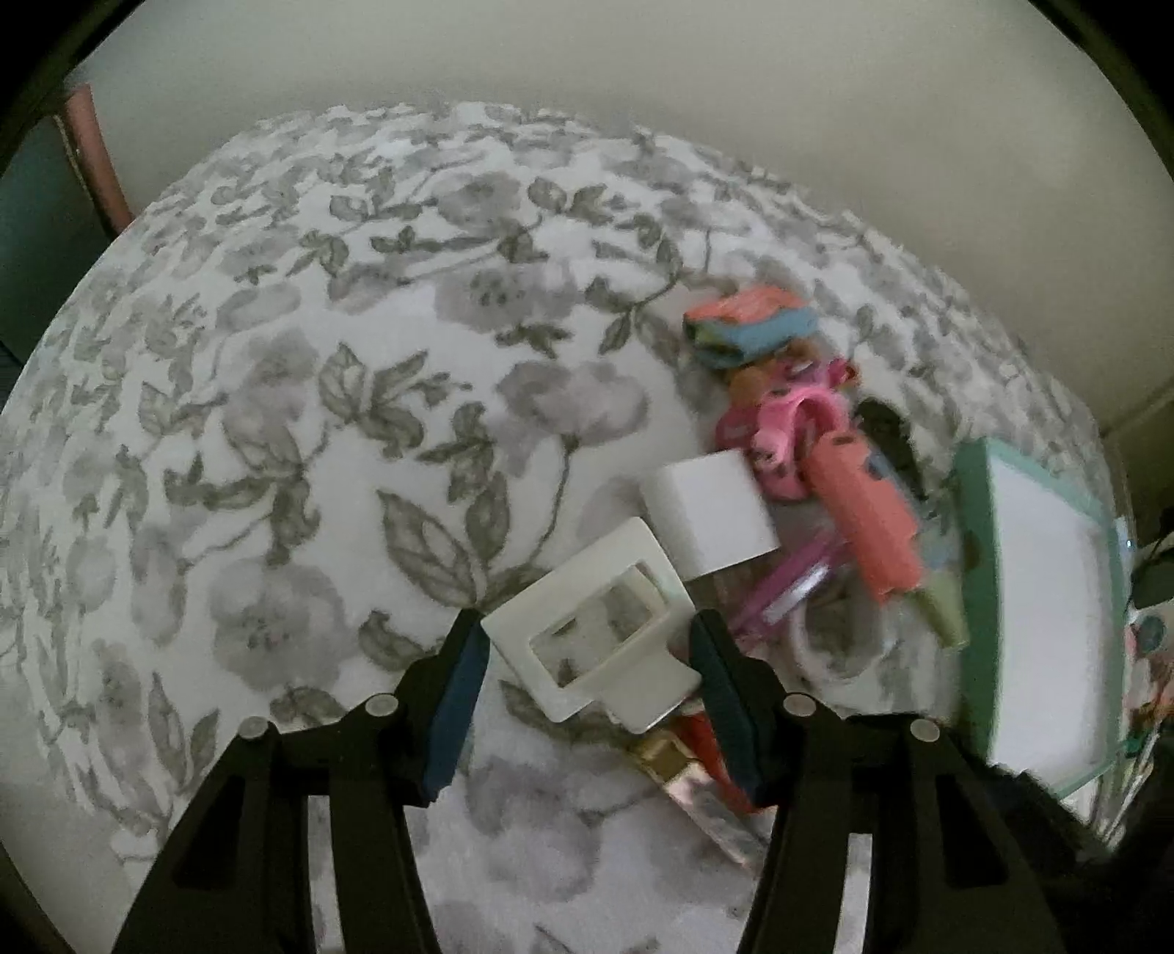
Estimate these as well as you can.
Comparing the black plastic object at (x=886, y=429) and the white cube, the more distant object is the black plastic object.
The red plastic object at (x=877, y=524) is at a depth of 5.5 inches.
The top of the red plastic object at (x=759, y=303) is 0.9 inches above the bed.
